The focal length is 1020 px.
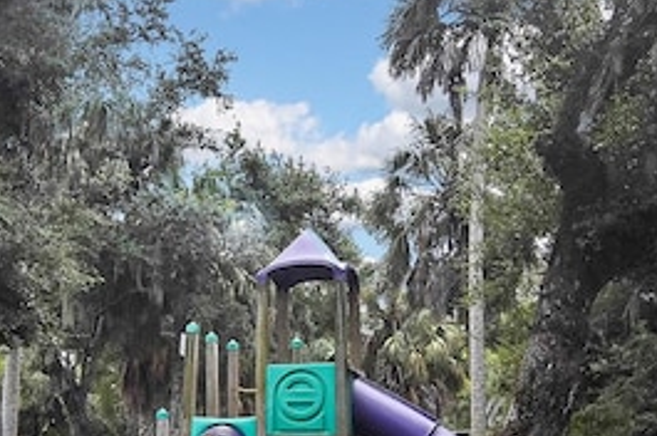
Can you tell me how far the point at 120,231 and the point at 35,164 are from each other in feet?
16.5

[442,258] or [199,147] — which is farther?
[442,258]

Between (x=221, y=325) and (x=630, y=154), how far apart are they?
43.4 ft

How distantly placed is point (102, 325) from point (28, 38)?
39.7ft

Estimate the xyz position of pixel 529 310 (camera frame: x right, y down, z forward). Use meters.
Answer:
(3.87, 1.85, 20.61)

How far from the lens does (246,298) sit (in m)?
26.0

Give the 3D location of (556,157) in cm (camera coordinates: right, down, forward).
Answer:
(214, -56, 1021)

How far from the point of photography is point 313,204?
93.0ft

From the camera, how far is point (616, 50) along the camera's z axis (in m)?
9.76

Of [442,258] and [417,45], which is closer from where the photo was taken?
[417,45]

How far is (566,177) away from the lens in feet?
33.6

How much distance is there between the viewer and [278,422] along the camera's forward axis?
37.7ft

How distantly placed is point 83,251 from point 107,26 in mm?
5562

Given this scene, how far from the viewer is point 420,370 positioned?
114 feet

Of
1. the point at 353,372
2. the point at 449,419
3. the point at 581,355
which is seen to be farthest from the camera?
the point at 449,419

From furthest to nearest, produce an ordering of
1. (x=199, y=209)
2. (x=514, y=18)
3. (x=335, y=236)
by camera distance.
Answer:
1. (x=335, y=236)
2. (x=199, y=209)
3. (x=514, y=18)

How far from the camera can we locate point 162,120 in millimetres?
24686

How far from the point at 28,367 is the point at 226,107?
18.4 meters

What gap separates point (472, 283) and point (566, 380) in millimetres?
11901

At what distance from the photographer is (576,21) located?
14481mm

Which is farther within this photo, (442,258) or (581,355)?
(442,258)

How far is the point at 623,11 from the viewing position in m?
10.0

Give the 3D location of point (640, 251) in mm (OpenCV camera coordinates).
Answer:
(3307, 386, 11541)
